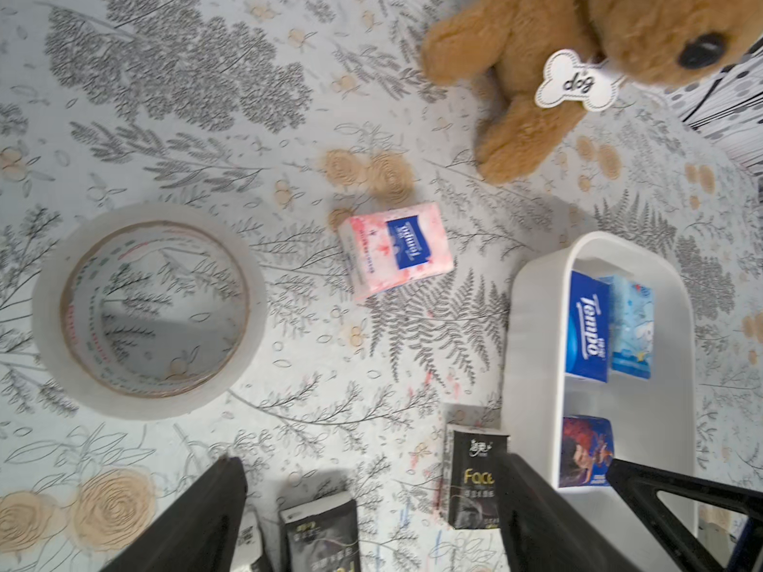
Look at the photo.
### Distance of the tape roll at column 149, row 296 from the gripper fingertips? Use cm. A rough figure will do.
Around 17 centimeters

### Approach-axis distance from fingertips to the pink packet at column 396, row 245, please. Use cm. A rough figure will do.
Around 15 centimeters

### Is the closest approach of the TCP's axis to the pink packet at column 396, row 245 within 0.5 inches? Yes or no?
No

